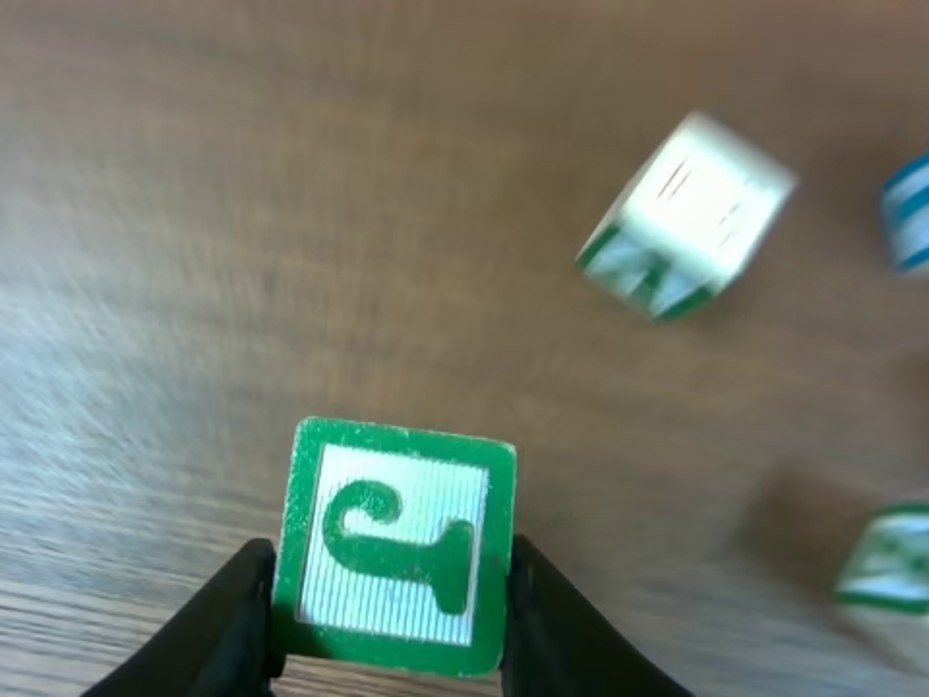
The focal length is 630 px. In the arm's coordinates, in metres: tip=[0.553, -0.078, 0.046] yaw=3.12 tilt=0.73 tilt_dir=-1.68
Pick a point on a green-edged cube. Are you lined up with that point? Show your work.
Green-edged cube: pixel (399, 492)
Spot straight below the gripper: (383, 572)
Error right in the image: about 0.002 m
Error up in the image: about 0.012 m
Image right, in the arm's axes = (cos(yaw), sin(yaw)) = (cos(3.12), sin(3.12)) = (-1.000, 0.022)
Image up, in the arm's axes = (-sin(yaw), cos(yaw)) = (-0.022, -1.000)
Move = error right * image right + error up * image up = 0.002 * (-1.000, 0.022) + 0.012 * (-0.022, -1.000) = (-0.002, -0.012) m
Goal = tip + move = (0.553, -0.078) + (-0.002, -0.012) = (0.551, -0.090) m
Length of the move = sqrt((-0.002)^2 + (-0.012)^2) = 0.012 m
Lined up (within 0.02 m)? 0.012 < 0.02, so yes
